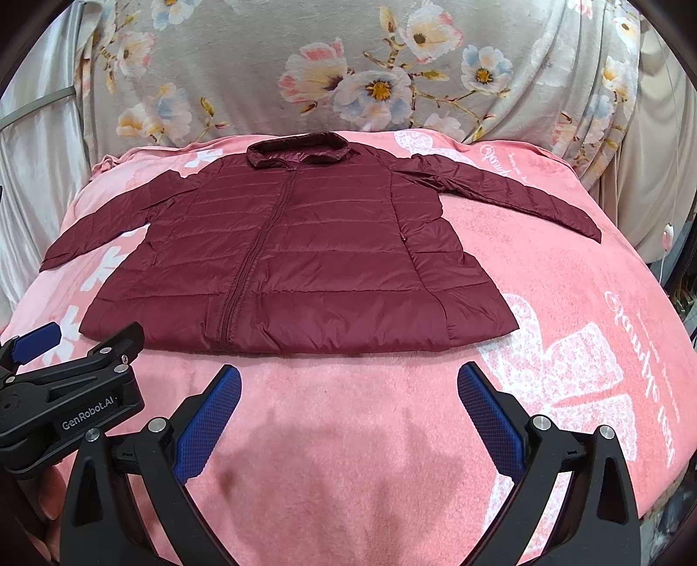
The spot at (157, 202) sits 433 millimetres from the camera.
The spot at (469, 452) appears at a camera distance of 163 millimetres.
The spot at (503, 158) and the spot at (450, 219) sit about 472 millimetres from each other.
